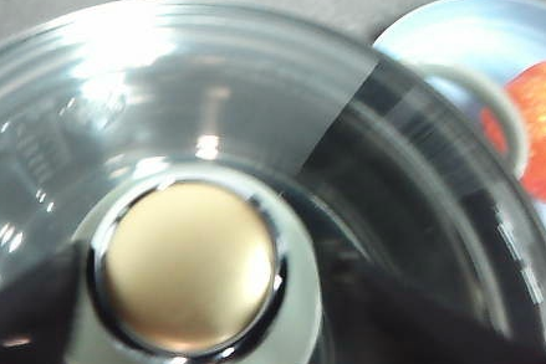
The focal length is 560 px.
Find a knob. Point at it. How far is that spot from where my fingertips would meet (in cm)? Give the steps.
Where the fingertips would meet: pixel (204, 257), depth ≈ 13.3 cm
Knob: pixel (188, 268), depth ≈ 12.4 cm
Forward = object depth - fingertip depth = 12.4 - 13.3 = -0.9 cm
Right of the fingertips ≈ -0.3 cm
Down from the fingertips ≈ 0.1 cm
Total distance = sqrt(forward^2 + right^2 + down^2) = sqrt((-0.9)^2 + (-0.3)^2 + 0.1^2) = 1.0 cm
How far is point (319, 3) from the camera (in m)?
0.399
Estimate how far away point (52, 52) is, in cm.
21.8
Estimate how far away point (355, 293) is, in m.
0.112
